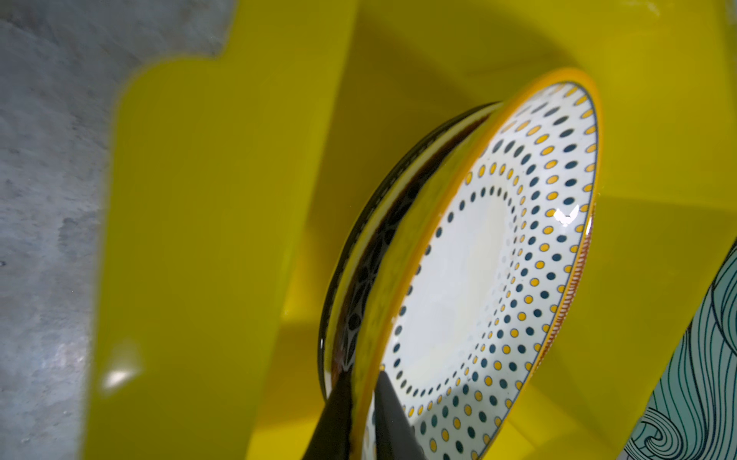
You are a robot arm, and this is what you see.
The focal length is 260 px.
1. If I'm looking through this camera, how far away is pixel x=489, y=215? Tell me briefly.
Depth: 149 millimetres.
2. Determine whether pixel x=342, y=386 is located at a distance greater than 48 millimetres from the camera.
Yes
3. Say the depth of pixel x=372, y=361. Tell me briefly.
Maybe 75 millimetres.
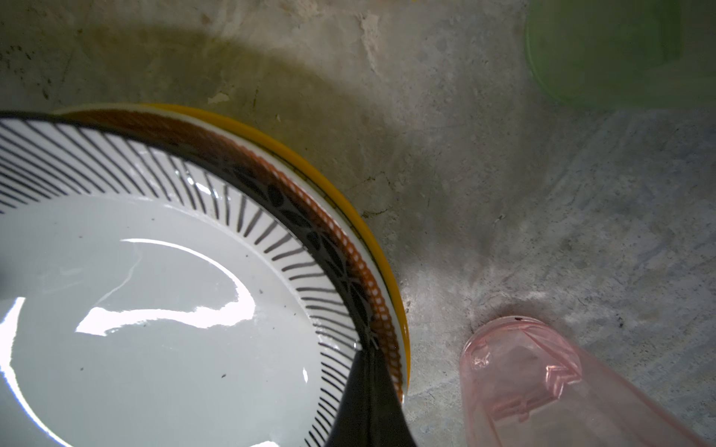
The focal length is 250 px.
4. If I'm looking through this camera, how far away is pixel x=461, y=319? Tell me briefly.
Depth: 143 millimetres.
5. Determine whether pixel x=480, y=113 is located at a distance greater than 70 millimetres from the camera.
Yes
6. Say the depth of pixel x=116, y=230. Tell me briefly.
Maybe 96 millimetres.
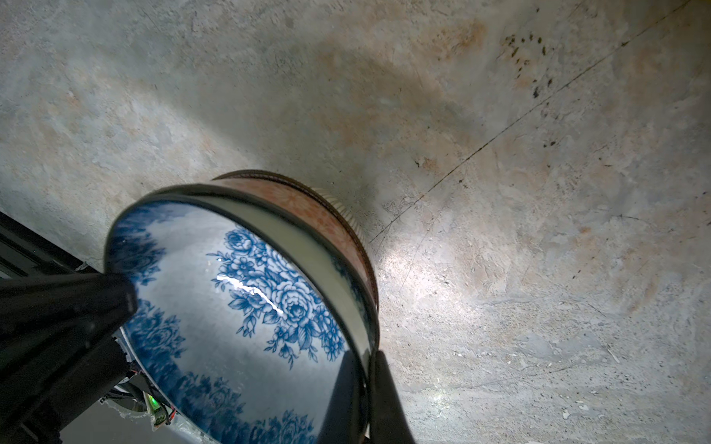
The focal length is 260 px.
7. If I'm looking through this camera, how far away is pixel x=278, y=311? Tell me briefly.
Depth: 147 millimetres.
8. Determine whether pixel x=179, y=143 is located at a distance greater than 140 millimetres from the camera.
Yes
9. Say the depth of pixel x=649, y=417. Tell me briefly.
Maybe 161 millimetres.
